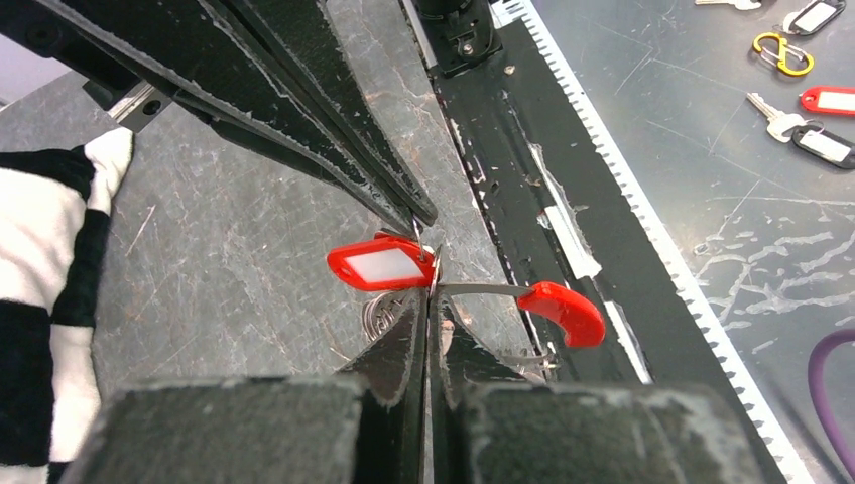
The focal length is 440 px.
From one end to the other, the red tag at <381, 264> is roughly 4 centimetres.
The red-headed key at <827, 100> sits 34 centimetres from the camera.
The camera sees the red tag at <381, 264> at a depth of 14 centimetres.
